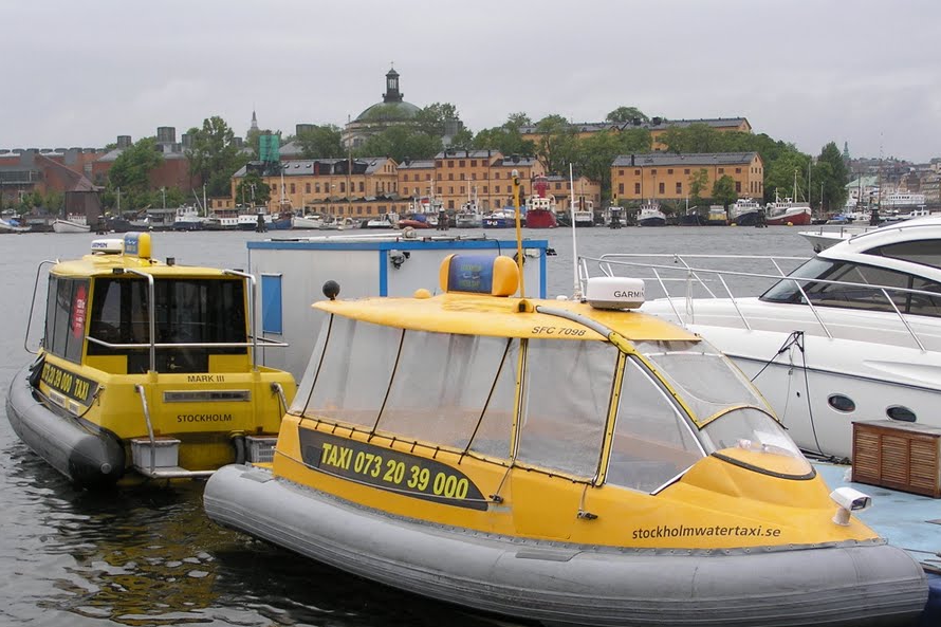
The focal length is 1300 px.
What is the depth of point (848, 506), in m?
8.906
